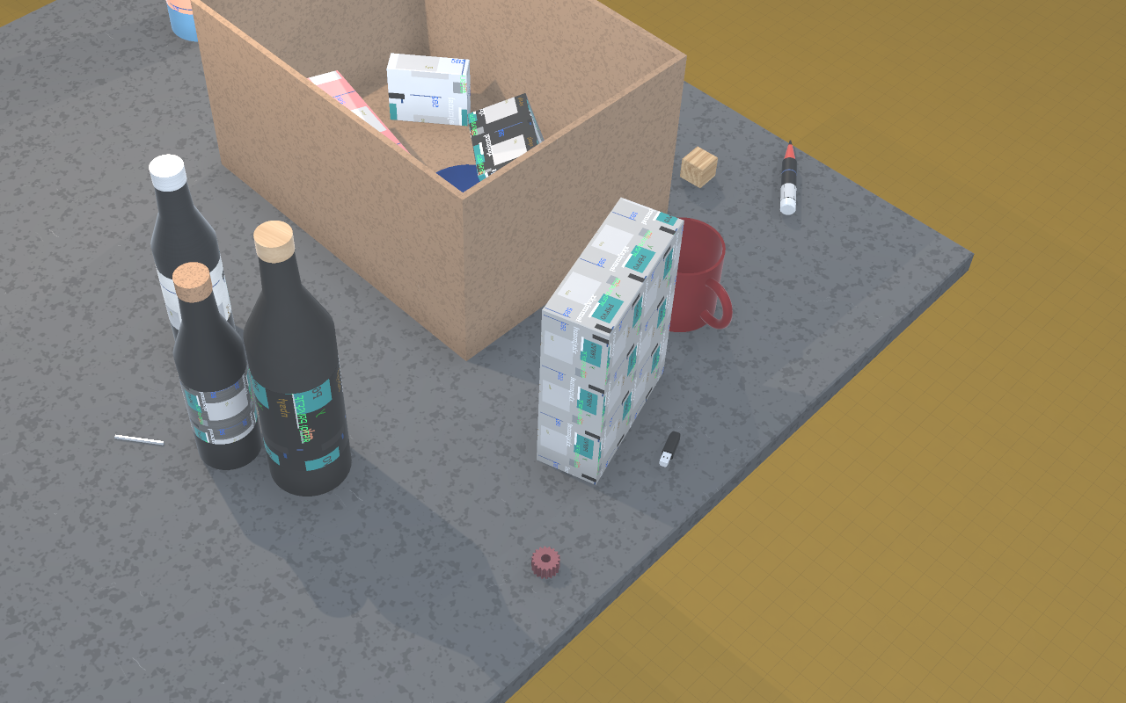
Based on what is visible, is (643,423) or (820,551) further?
(820,551)

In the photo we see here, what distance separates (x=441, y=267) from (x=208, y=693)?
0.440m

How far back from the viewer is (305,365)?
118.7 cm

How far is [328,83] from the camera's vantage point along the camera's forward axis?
153.8 cm

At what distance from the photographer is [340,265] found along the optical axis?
59.65 inches

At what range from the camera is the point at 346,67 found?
1.661 metres

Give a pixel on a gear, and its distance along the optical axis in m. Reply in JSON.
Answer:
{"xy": [545, 562], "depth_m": 1.269}

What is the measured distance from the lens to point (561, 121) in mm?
1614

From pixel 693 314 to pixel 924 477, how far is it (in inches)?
32.15

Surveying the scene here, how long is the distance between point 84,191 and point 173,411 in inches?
13.31

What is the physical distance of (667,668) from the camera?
190.9cm

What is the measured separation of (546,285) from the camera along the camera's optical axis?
146.8 centimetres

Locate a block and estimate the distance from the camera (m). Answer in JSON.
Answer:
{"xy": [698, 167], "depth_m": 1.593}

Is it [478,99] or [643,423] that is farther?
[478,99]

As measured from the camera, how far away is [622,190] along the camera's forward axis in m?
1.472

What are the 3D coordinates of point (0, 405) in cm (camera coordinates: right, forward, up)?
(-53.8, 137.9, -5.2)

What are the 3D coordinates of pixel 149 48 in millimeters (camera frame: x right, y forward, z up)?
(-498, 1739, 366)

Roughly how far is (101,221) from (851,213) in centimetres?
81.5

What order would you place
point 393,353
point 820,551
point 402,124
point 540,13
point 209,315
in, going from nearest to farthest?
1. point 209,315
2. point 393,353
3. point 540,13
4. point 402,124
5. point 820,551
